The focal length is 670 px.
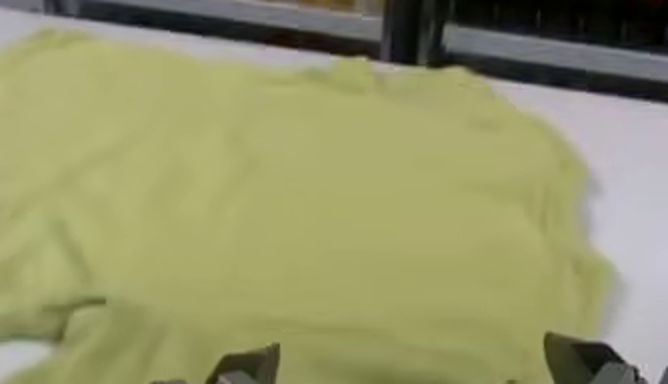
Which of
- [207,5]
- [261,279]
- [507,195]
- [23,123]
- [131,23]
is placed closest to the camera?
[261,279]

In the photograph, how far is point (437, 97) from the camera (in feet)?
1.985

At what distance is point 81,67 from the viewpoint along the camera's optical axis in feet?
2.025

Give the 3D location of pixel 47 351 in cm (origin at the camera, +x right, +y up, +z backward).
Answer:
(-12.2, -6.8, -29.5)

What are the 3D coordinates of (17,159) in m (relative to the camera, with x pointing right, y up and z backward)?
(-0.203, 0.021, -0.450)

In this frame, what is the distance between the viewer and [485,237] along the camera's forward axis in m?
0.391

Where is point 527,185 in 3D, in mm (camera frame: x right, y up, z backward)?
(136, 5, -454)

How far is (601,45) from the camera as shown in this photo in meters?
1.084

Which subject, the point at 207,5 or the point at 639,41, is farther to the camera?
the point at 207,5

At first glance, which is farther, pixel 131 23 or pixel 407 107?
pixel 131 23

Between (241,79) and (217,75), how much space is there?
0.86 inches

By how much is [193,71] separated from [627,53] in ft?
2.508

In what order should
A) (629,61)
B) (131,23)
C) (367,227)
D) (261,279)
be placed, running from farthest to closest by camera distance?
(131,23), (629,61), (367,227), (261,279)

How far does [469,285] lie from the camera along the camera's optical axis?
0.345m

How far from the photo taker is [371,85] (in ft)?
2.029

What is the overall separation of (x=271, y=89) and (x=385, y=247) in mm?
265

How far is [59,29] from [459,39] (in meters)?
0.650

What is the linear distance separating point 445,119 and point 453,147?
5.7 centimetres

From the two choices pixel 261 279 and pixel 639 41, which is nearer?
pixel 261 279

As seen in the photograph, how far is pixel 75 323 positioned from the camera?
308 millimetres

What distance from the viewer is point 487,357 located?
29.5 cm

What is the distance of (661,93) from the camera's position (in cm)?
127.2

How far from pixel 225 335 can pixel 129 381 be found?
4.6 cm
